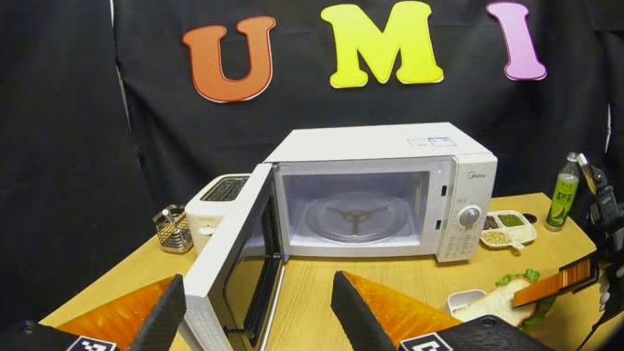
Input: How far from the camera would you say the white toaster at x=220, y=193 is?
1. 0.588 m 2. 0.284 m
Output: 1
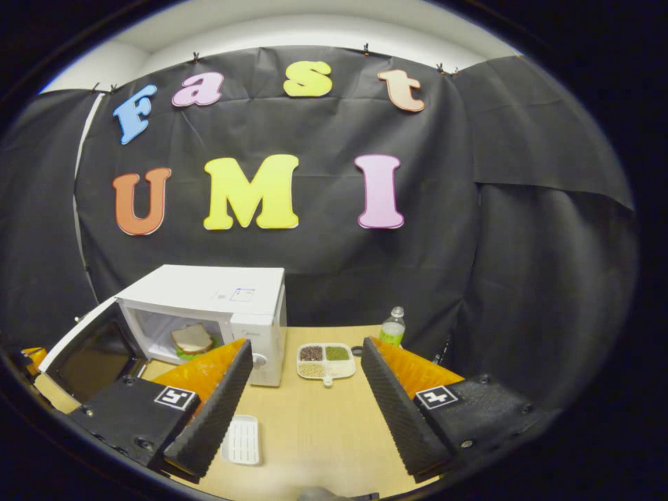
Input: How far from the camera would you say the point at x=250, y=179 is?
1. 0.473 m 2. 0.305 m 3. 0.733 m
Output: 3
